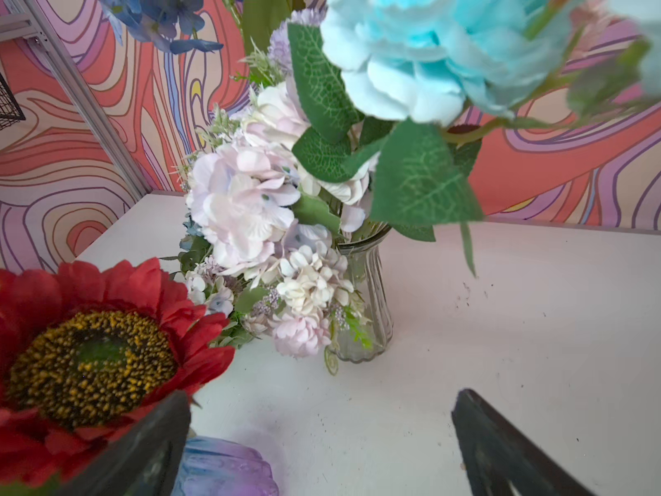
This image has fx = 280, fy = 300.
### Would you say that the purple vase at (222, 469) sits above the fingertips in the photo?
nope

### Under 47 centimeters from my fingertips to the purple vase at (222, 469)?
yep

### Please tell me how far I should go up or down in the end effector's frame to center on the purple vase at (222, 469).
16.6 centimeters down

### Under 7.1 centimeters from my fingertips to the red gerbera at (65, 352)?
nope

